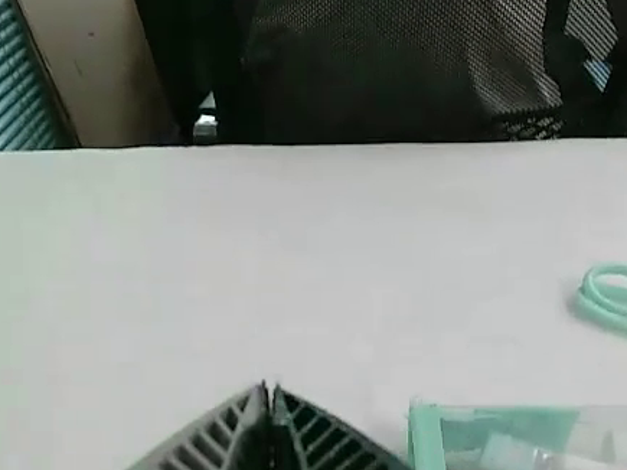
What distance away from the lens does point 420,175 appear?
0.421m

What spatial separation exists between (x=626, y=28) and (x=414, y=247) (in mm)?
432

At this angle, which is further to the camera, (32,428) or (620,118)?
(620,118)

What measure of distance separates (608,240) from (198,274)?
22.0cm

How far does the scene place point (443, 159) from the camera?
43.6cm

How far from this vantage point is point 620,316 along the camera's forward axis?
297 mm

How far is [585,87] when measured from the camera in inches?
26.84

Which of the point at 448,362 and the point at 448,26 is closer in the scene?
the point at 448,362

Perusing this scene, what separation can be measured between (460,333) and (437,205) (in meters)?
0.111

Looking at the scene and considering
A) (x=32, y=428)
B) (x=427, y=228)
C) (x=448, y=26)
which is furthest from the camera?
(x=448, y=26)

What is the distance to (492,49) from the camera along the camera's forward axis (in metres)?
0.625

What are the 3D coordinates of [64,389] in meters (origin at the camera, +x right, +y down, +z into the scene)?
(-0.110, 0.069, 0.285)

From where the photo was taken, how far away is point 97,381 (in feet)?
0.945

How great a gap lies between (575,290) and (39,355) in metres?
0.259

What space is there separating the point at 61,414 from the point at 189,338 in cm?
6.5

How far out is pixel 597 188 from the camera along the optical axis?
39.3cm

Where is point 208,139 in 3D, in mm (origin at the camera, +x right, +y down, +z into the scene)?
(-140, -127, 874)

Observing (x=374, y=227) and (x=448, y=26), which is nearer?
(x=374, y=227)

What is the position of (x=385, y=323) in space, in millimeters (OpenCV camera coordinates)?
(34, 42, 308)

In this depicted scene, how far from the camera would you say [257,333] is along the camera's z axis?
12.07 inches

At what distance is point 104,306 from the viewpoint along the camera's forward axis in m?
0.331

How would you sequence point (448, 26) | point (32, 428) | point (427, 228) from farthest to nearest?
point (448, 26)
point (427, 228)
point (32, 428)

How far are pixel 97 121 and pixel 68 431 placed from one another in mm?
1169
